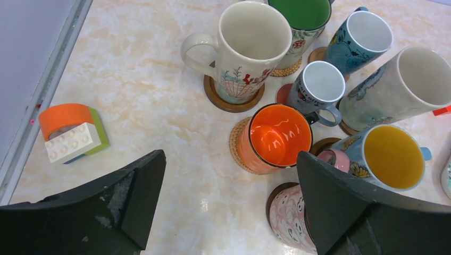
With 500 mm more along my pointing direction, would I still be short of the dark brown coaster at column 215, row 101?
No.

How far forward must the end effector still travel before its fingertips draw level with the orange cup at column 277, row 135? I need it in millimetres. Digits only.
153

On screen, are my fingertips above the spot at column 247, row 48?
No.

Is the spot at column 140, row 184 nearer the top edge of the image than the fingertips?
No.

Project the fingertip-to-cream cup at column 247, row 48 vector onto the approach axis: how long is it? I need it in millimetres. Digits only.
241

